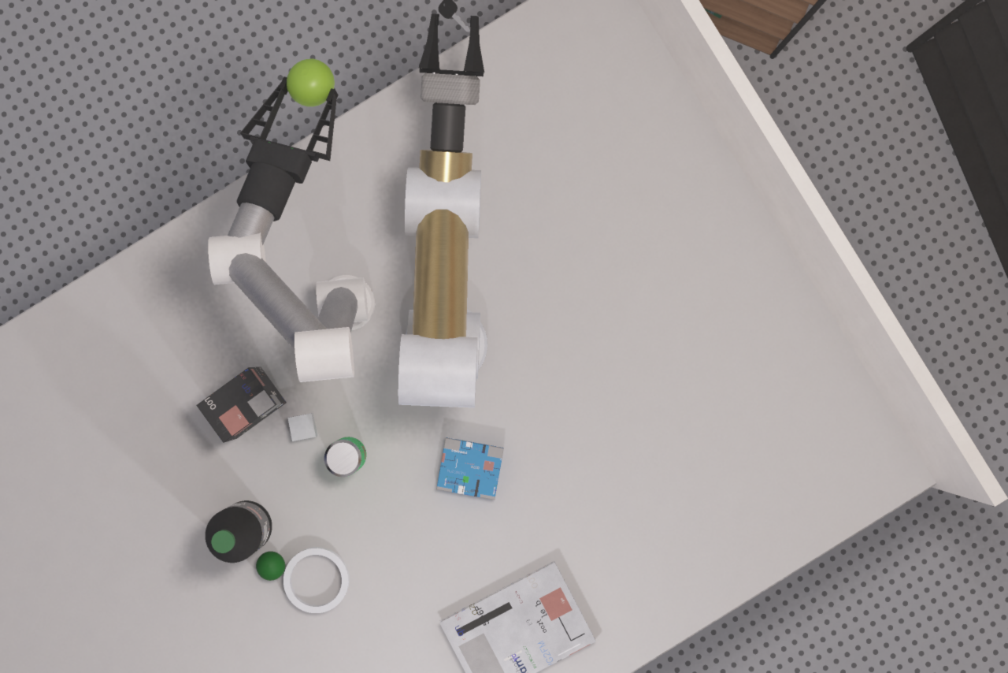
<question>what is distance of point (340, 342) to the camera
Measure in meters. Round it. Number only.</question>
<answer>3.0</answer>
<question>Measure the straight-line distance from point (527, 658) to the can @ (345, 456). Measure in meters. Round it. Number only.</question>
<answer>0.4</answer>
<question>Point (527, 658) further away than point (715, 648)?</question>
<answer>Nope.</answer>
